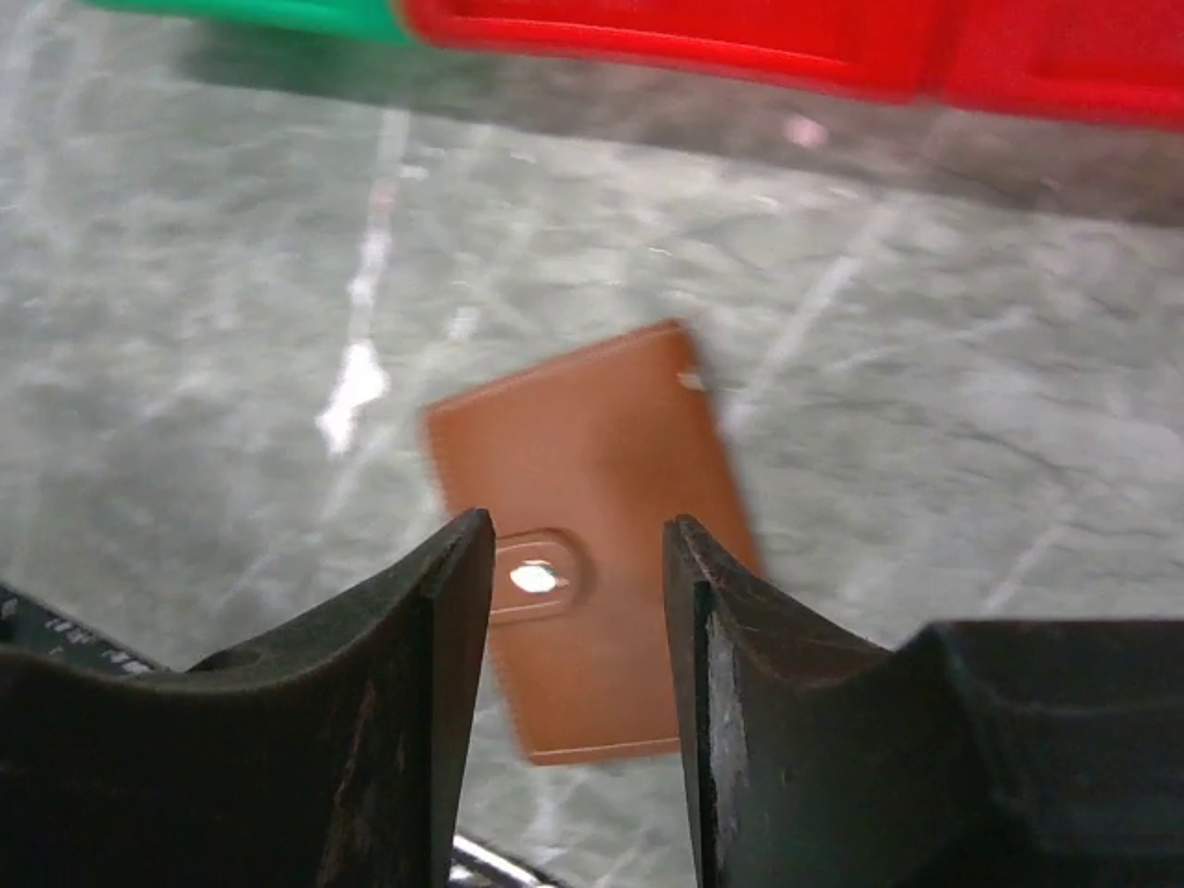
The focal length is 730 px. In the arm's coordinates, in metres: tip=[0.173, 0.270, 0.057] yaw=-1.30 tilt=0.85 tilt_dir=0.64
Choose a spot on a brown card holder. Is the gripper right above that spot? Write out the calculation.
Brown card holder: pixel (585, 448)
Spot straight below the gripper: (646, 492)
Error right in the picture ~ -0.016 m
Error up in the picture ~ 0.010 m
Picture right, in the arm's axes = (cos(yaw), sin(yaw)) = (cos(-1.30), sin(-1.30)) = (0.267, -0.964)
Picture up, in the arm's axes = (-sin(yaw), cos(yaw)) = (0.964, 0.267)
Move = error right * picture right + error up * picture up = -0.016 * (0.267, -0.964) + 0.010 * (0.964, 0.267) = (0.005, 0.018) m
New position = tip + move = (0.173, 0.270) + (0.005, 0.018) = (0.178, 0.288) m
Distance to move = sqrt(0.005**2 + 0.018**2) = 0.019 m
Lined up (within 0.02 m)? 0.019 < 0.02, so yes
